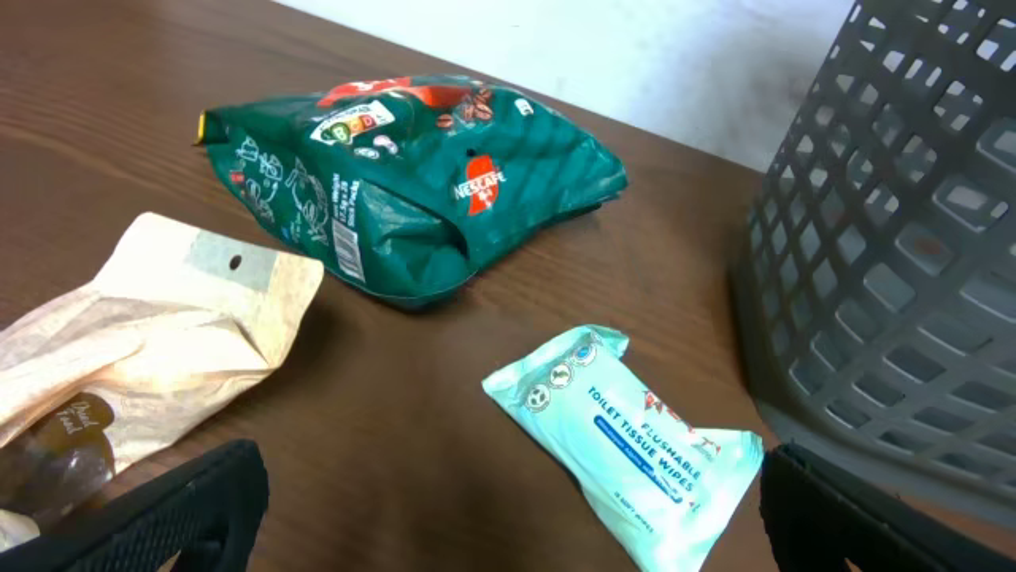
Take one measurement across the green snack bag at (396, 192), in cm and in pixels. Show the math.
Real span ≈ 22.8 cm
Edges: (258, 218), (609, 153)
Span in the image = √((609 − 258)² + (218 − 153)²) = 357 px
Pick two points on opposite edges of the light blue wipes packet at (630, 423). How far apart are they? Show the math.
Real span ≈ 11.5 cm
Edges: (556, 338), (723, 529)
Span in the image = √((723 − 556)² + (529 − 338)²) = 254 px
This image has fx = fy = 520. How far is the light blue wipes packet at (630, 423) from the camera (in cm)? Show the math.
Depth = focal length × real span ÷ span in the image = 520 × 11.5 ÷ 254 = 23.5 cm
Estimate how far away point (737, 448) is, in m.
0.227
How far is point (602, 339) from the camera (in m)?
0.252
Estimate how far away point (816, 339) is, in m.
0.263
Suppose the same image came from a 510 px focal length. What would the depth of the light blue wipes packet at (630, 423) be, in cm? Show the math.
Depth = focal length × real span ÷ span in the image = 510 × 11.5 ÷ 254 = 23.1 cm
